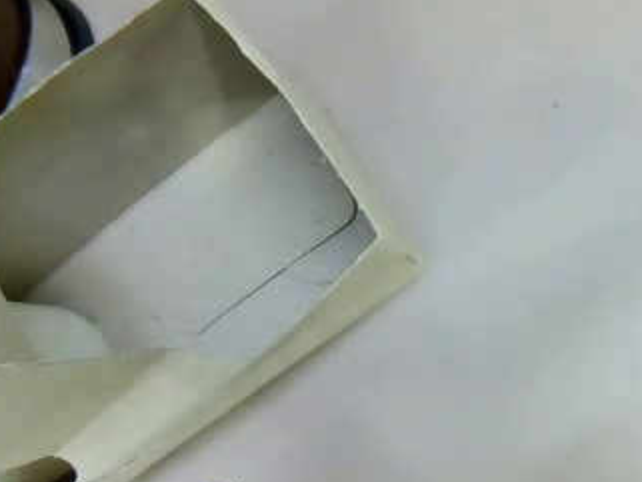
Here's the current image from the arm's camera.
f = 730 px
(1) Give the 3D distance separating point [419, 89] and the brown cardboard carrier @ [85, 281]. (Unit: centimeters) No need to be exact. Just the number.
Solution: 15
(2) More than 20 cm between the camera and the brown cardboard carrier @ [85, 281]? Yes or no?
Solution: Yes
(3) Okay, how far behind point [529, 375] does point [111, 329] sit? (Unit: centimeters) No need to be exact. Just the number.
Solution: 5
